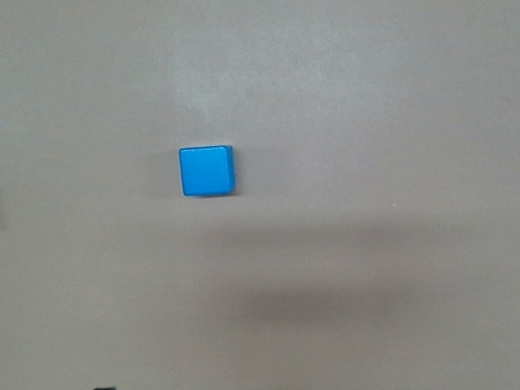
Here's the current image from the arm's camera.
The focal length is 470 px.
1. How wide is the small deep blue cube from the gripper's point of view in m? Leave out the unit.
0.054
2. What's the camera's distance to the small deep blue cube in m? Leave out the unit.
0.487
